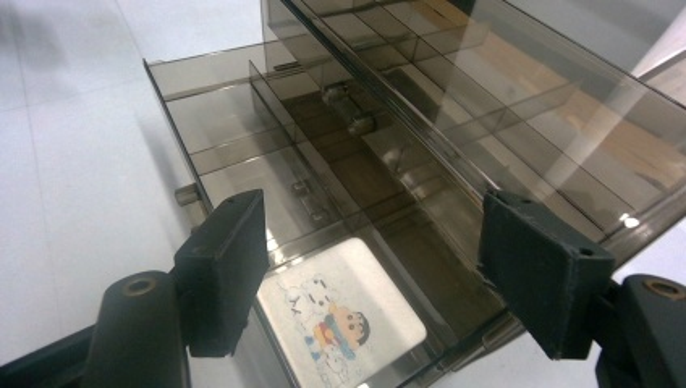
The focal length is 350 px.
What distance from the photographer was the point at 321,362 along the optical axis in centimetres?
13.9

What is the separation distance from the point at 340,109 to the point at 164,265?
0.136m

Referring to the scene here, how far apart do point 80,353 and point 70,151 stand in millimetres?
249

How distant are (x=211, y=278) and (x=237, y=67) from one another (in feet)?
0.685

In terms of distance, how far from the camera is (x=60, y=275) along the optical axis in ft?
0.638

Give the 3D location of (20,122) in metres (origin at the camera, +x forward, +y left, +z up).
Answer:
(0.260, 0.239, 0.053)

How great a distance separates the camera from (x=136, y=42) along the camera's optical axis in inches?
13.10

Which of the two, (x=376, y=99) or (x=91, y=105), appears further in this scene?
(x=91, y=105)

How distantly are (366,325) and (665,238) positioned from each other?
0.789 ft

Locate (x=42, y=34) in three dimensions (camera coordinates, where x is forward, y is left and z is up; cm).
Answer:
(32.5, 27.8, 14.8)

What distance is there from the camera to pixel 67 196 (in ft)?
0.739

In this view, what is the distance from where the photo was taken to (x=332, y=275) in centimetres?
16.2

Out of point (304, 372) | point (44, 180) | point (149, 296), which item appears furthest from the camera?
point (44, 180)

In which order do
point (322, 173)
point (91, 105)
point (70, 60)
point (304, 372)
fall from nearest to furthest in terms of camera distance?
point (304, 372), point (322, 173), point (91, 105), point (70, 60)

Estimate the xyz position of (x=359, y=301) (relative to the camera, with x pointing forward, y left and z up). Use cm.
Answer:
(15.6, -0.8, -4.8)

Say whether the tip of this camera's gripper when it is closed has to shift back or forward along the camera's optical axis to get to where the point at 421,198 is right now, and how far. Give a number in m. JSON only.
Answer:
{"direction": "forward", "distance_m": 0.039}

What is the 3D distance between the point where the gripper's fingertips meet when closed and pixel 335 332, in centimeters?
6.3

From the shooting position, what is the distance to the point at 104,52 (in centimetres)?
31.9

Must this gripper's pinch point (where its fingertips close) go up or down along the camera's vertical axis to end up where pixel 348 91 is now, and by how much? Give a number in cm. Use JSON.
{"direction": "up", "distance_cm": 5.6}

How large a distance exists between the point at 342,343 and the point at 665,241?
25.0cm

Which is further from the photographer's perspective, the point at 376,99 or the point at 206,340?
the point at 376,99

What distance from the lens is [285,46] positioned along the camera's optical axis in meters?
0.224

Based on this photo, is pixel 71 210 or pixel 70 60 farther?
pixel 70 60

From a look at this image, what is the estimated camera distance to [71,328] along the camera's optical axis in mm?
179

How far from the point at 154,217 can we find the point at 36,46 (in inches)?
9.20

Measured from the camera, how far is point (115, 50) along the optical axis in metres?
0.322

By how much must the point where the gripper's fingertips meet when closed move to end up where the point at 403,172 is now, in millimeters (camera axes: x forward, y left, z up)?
(45, -18, 16)
